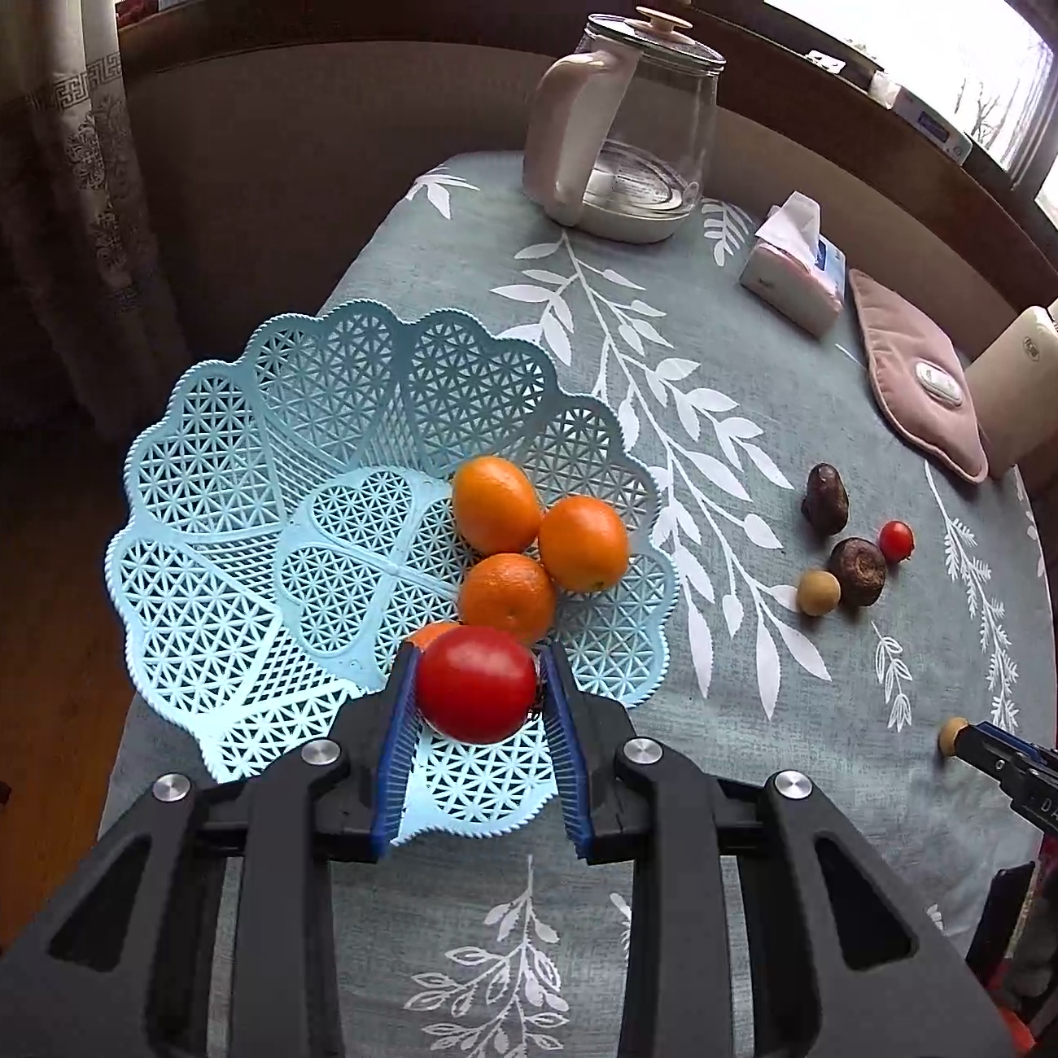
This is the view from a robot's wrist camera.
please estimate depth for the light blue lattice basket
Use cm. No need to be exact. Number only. 21
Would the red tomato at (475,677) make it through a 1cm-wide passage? no
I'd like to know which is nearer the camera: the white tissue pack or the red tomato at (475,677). red tomato
